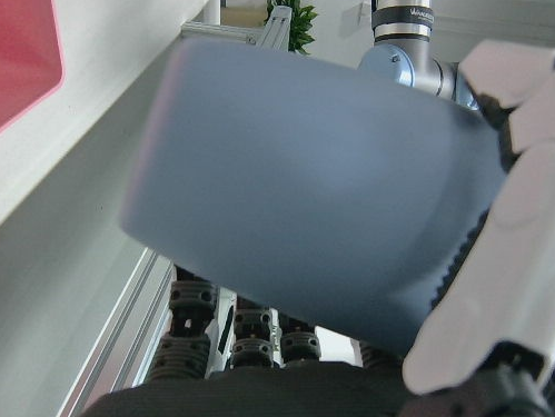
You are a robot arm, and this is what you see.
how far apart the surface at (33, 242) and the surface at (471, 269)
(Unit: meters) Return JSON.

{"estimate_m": 0.610}

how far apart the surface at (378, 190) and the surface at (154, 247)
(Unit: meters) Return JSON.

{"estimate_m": 0.054}

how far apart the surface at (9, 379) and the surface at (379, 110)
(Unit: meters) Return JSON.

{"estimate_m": 0.603}

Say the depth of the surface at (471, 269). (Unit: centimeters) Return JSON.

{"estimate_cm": 8.2}

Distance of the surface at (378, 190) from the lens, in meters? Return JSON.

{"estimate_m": 0.112}

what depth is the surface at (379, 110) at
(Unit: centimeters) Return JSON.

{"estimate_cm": 11.5}

